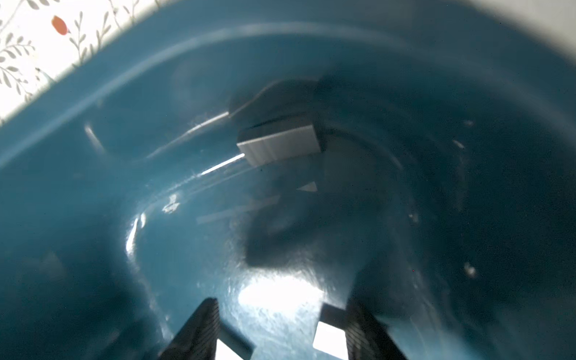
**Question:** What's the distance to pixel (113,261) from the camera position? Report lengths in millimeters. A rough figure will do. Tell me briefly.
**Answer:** Roughly 115 mm from the viewpoint.

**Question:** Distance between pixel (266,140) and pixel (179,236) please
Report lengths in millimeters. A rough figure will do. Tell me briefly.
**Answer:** Estimated: 64 mm.

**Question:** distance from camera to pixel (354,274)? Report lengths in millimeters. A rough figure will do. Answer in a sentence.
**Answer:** I'd say 97 mm.

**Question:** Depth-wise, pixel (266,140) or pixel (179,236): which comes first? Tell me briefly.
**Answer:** Going with pixel (266,140).

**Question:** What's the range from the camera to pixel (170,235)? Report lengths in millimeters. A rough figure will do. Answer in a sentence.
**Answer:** I'd estimate 114 mm.

